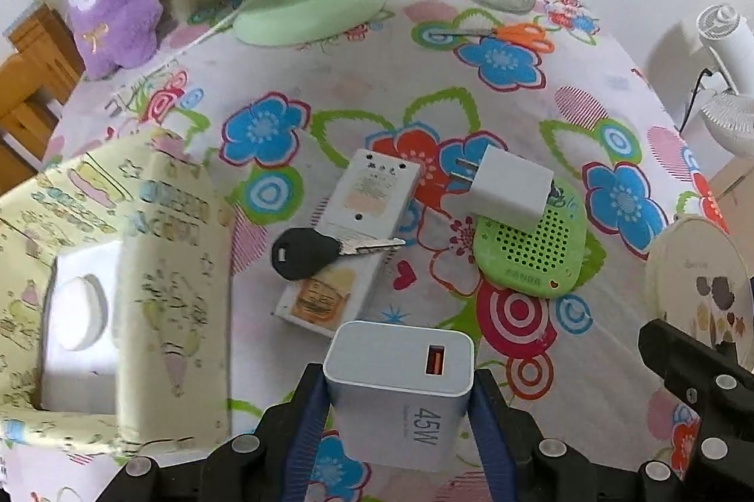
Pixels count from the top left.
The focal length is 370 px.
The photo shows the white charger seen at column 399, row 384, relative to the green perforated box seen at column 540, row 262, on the left.
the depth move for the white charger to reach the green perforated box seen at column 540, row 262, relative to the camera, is farther
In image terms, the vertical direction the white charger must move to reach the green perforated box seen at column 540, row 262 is up.
